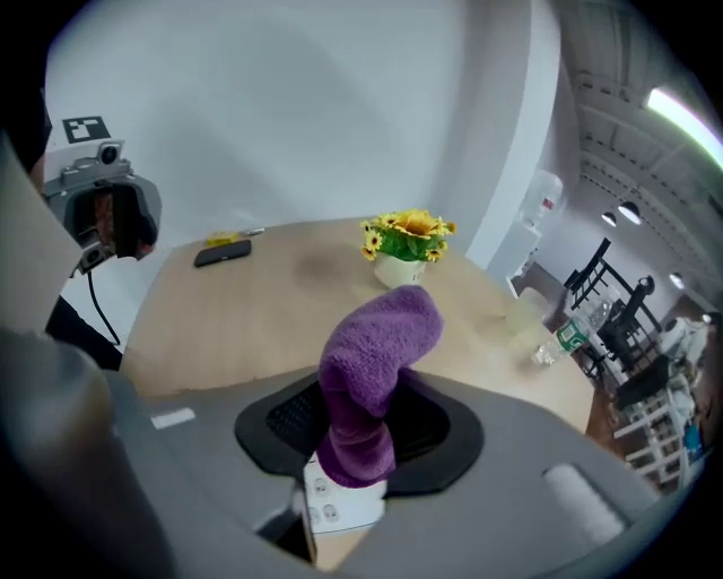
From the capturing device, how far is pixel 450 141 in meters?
0.643

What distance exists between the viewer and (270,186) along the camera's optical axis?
1.611 ft

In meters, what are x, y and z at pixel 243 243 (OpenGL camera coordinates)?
(-0.363, 0.128, -0.450)

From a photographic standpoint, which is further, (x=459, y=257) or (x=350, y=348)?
(x=459, y=257)

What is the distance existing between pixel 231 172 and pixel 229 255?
10.84 inches

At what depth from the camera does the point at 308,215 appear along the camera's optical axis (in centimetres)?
62.6

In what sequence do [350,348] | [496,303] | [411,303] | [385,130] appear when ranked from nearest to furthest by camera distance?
[350,348]
[411,303]
[496,303]
[385,130]

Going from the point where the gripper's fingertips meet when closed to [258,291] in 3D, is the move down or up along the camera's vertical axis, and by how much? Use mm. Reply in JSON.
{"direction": "up", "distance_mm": 41}

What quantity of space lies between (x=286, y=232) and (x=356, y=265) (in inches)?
11.84

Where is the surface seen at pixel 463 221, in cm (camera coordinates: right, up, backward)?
(56.6, 36.3, -84.5)

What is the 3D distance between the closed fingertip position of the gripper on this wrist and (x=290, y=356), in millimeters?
191

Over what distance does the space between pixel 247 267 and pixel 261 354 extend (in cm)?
25.8

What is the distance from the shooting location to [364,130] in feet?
1.622

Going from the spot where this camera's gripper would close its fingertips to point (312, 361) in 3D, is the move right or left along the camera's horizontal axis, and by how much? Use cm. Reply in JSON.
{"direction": "left", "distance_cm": 7.3}

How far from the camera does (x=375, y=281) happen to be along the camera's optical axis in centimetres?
41.5

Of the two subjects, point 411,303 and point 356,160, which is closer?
point 411,303

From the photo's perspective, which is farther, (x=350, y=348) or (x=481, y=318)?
(x=481, y=318)

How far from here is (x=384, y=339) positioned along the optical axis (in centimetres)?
7.5

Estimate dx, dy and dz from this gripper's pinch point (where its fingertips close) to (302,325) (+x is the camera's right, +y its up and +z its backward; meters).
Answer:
(-0.104, -0.019, -0.193)

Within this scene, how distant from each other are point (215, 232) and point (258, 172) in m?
0.259

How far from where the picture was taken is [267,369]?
229 millimetres

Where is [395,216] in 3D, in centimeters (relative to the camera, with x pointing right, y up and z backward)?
(6.4, 13.4, -31.5)

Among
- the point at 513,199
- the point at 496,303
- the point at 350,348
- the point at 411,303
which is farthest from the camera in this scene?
the point at 513,199

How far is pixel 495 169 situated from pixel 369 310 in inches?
39.12

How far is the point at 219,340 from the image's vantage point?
244 mm

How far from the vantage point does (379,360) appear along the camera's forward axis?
0.230ft

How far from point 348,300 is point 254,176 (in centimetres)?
51.2
